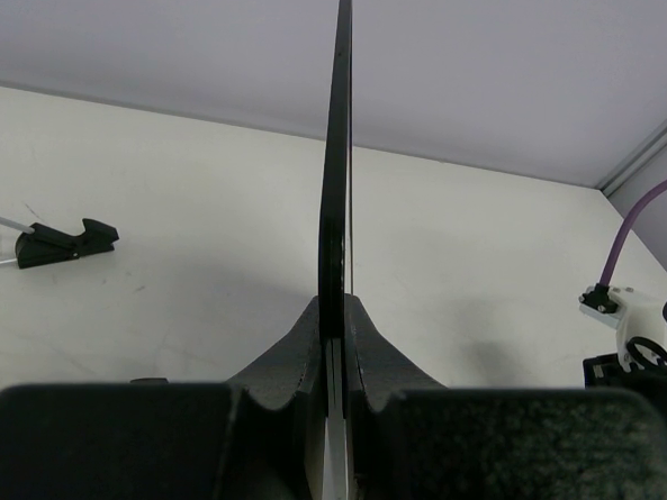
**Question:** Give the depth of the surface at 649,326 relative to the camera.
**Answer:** around 34.0 cm

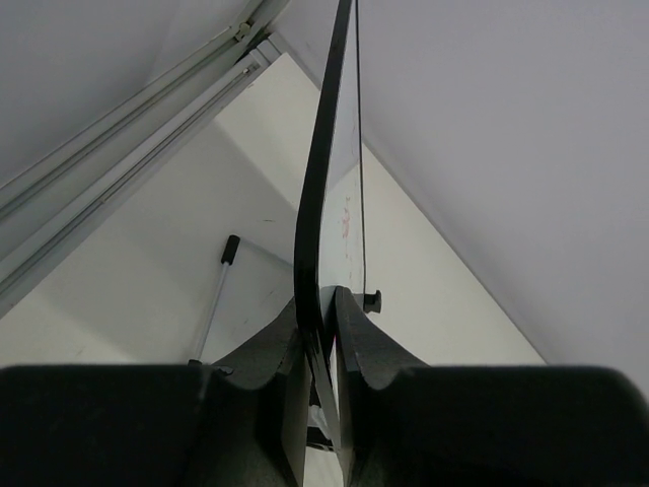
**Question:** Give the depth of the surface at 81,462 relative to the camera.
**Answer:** around 2.9 cm

